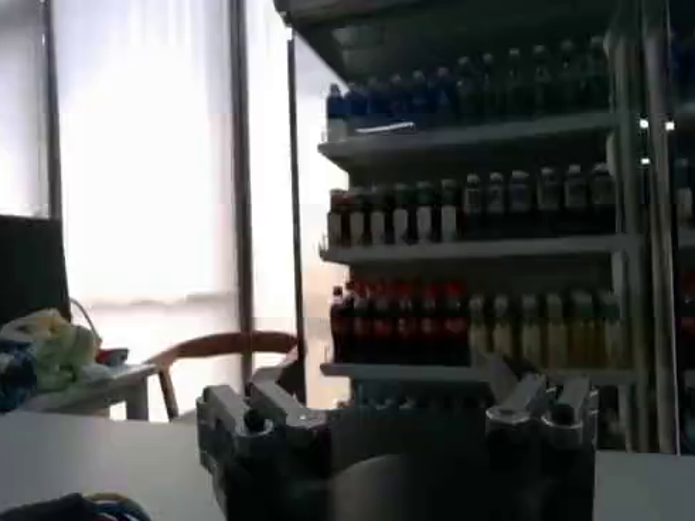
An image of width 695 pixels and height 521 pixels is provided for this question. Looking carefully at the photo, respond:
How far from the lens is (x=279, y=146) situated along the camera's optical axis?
2240 millimetres

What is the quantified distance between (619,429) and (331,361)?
839 millimetres

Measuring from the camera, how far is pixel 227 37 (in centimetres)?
234.1

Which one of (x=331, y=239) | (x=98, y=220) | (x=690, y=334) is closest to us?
(x=690, y=334)

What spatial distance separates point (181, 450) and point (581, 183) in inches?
45.87

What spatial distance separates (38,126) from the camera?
273.6 centimetres

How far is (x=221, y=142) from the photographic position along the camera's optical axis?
2347 millimetres

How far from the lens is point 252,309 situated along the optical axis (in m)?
2.279

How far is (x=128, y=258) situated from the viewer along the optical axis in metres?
2.531

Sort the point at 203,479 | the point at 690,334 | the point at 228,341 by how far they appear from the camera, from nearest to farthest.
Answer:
1. the point at 203,479
2. the point at 690,334
3. the point at 228,341

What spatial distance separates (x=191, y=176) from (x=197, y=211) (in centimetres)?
18.0

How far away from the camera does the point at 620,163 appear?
1.234 meters

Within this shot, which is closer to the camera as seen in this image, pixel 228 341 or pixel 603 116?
pixel 603 116

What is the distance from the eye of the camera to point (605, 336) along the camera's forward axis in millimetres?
1199

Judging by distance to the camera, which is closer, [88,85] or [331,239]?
[331,239]

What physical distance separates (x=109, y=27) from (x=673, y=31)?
102.66 inches

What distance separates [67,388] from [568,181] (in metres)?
1.349

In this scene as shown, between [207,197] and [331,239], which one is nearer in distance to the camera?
[331,239]

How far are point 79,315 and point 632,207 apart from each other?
2629 millimetres

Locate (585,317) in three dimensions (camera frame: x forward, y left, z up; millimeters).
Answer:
(1217, -643, -155)

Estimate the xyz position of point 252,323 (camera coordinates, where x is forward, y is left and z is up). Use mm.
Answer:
(2273, 448, -301)

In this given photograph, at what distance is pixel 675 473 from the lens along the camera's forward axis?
0.496 m

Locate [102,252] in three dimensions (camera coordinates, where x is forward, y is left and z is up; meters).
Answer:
(2.587, 1.298, 0.040)
